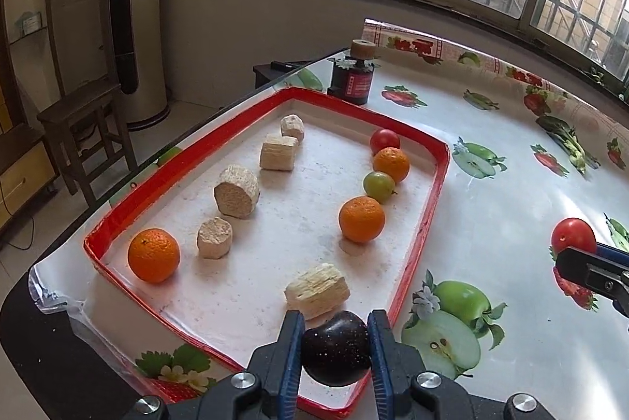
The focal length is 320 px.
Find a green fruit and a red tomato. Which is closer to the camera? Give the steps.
Green fruit: at (377, 183), depth: about 27.3 cm
Red tomato: at (570, 232), depth: about 15.2 cm
Compare the depths: 15.2 < 27.3
Closer to the camera: red tomato
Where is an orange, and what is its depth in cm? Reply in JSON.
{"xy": [153, 255], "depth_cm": 17.7}
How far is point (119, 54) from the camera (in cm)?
126.7
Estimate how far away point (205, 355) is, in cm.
17.2
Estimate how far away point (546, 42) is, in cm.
100.4
